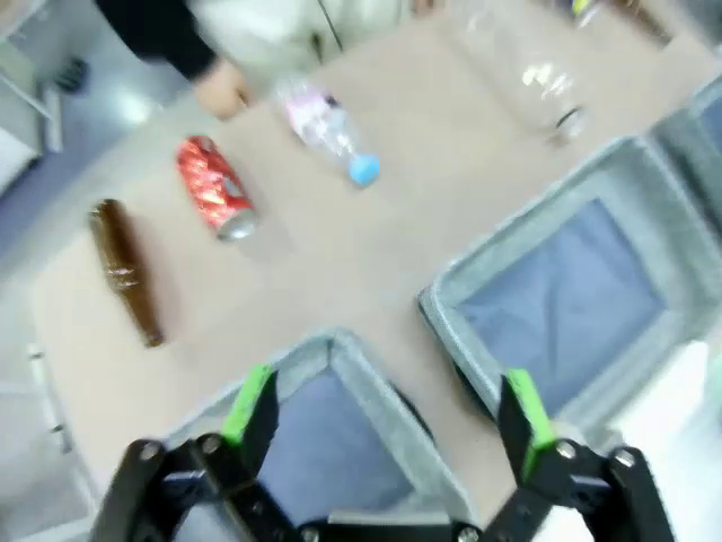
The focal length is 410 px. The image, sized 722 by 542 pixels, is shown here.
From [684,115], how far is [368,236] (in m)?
0.413

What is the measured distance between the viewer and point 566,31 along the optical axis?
480mm

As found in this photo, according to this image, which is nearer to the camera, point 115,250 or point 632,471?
point 632,471

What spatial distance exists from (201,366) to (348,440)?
18.1cm

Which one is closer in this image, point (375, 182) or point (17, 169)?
point (375, 182)

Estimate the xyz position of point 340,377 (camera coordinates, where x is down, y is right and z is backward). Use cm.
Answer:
(10.0, -2.1, -39.9)

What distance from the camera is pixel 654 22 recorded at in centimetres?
44.2

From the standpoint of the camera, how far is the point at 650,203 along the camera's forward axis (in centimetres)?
36.6

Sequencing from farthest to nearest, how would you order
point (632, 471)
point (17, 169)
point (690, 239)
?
point (17, 169), point (690, 239), point (632, 471)

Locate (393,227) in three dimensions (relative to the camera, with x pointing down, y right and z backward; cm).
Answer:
(-5.3, 3.5, -43.8)

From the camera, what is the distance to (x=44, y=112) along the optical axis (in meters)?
1.582

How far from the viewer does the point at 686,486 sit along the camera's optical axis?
0.332m

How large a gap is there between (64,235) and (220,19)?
56.49 inches

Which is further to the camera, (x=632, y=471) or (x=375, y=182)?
(x=375, y=182)

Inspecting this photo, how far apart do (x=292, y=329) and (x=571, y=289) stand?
0.986 ft

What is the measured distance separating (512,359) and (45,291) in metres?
0.619

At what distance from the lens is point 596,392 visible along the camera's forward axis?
36.9cm

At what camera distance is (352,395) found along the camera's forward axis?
39.4 centimetres

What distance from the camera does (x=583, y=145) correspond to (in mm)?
439

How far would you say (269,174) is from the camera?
0.466 metres

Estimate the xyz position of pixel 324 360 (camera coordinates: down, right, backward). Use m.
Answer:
(0.082, -0.036, -0.395)

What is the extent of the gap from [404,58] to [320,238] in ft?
0.886

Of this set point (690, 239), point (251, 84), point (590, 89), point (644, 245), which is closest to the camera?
point (690, 239)
